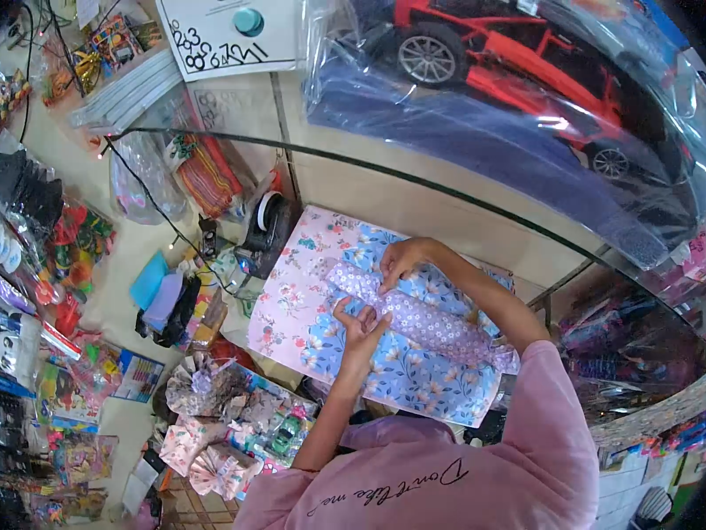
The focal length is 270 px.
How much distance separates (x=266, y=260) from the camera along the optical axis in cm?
51.6

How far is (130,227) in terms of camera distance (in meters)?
0.665

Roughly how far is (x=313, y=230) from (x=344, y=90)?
48.2 centimetres

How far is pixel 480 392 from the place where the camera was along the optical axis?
0.442 metres

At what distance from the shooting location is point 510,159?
10.2 cm

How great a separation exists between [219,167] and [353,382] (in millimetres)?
427

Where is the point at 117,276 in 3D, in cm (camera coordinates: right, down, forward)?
(-82.4, 4.3, 68.5)

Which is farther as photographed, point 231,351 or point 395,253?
point 231,351

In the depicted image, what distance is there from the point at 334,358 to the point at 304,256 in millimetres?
215

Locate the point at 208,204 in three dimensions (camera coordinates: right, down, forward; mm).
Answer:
(-317, -132, 526)

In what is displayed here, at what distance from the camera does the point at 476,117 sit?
0.330 feet

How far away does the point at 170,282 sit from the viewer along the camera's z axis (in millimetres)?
931

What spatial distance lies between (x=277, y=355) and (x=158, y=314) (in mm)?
727

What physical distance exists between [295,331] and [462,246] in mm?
383

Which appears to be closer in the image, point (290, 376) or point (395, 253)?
point (395, 253)

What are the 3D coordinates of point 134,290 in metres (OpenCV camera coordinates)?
(-0.858, 0.102, 0.807)

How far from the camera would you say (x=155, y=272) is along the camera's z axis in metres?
0.914

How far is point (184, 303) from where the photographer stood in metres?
0.905

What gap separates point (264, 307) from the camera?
1.653 ft

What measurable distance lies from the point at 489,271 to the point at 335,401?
0.414 metres
